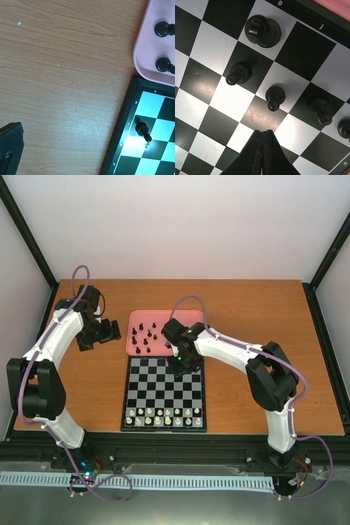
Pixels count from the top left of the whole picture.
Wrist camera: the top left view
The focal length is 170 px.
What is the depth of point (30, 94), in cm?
20.6
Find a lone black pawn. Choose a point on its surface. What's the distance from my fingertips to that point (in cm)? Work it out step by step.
Where the fingertips would meet: pixel (101, 133), depth ≈ 9.5 cm
Lone black pawn: pixel (143, 131), depth ≈ 21.8 cm
Forward = object depth − fingertip depth = 21.8 − 9.5 = 12.3 cm
Right of the fingertips ≈ 5.5 cm
Down from the fingertips ≈ 4.2 cm
Total distance = √(forward² + right² + down²) = √(12.3² + 5.5² + 4.2²) = 14.1 cm
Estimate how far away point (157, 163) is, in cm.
24.6
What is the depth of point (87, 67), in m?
0.210
